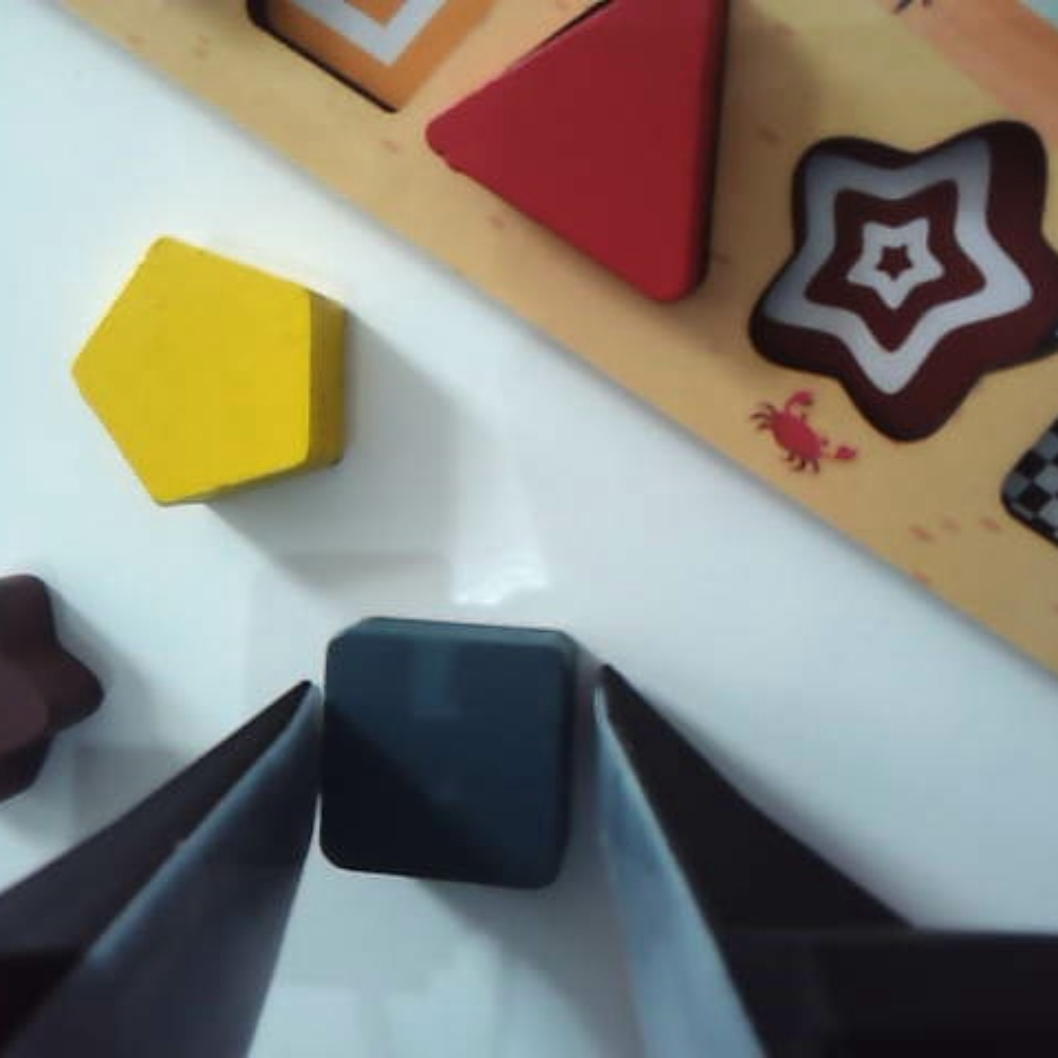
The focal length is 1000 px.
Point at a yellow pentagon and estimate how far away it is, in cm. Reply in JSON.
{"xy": [217, 371], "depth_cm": 13.0}
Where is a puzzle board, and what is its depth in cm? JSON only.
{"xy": [942, 530], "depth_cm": 11.8}
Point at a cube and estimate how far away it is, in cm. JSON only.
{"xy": [448, 752], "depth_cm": 11.6}
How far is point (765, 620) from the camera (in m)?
0.13
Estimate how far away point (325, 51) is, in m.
0.13
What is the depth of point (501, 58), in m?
0.12
